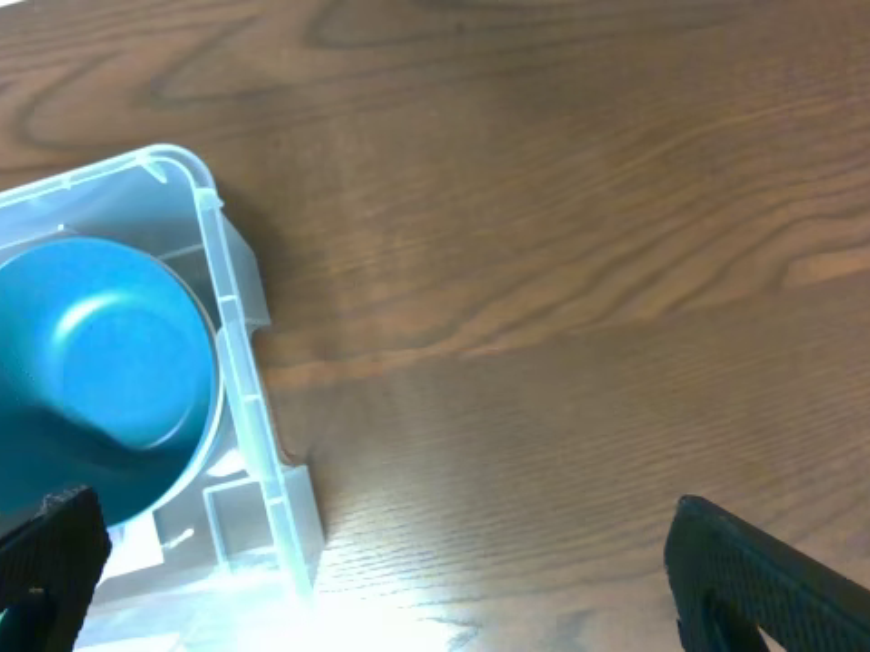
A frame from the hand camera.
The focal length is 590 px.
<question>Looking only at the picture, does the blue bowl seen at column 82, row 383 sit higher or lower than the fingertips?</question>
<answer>The blue bowl seen at column 82, row 383 is higher in the picture.</answer>
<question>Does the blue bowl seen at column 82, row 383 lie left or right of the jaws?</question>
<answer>I'm going with left.</answer>
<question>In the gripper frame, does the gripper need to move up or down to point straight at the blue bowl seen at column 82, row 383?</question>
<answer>Go down.</answer>
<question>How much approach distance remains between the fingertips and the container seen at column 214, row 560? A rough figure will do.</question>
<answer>23 cm more.</answer>
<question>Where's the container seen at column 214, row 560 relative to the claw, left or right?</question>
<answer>I'm going with left.</answer>
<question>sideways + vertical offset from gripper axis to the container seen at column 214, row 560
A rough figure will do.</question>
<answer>The gripper should go 12 cm to the left and 25 cm down.</answer>
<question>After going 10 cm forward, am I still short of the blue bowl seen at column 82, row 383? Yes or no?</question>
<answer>yes</answer>
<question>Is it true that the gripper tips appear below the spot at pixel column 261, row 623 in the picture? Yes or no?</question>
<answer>No.</answer>
